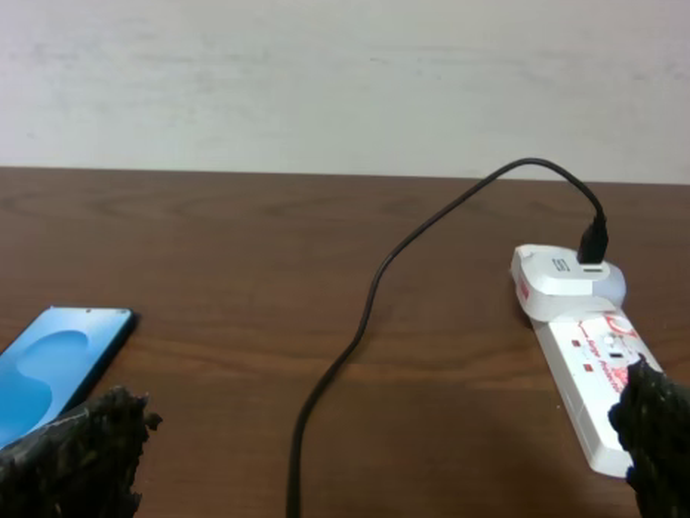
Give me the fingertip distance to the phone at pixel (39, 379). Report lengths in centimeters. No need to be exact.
31 centimeters.
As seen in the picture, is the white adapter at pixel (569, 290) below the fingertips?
No.
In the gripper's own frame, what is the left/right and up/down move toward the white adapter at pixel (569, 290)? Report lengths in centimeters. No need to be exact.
Right by 14 centimeters, down by 9 centimeters.
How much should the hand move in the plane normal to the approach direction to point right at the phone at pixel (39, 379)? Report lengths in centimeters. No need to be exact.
Left by 21 centimeters, down by 13 centimeters.
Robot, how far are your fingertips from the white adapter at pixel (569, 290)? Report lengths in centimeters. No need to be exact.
Approximately 28 centimeters.
